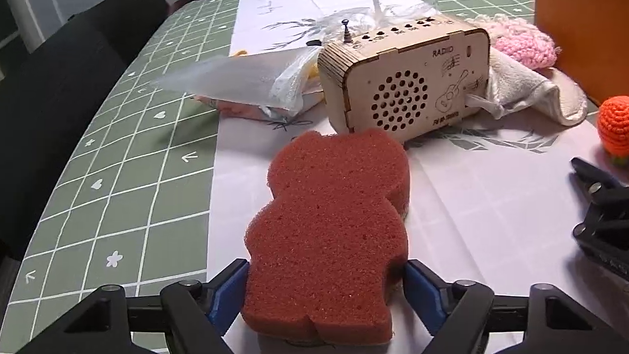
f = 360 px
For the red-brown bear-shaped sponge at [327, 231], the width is 7 centimeters.
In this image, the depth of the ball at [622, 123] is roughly 17 centimeters.
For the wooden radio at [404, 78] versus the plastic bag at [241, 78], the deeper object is the plastic bag.
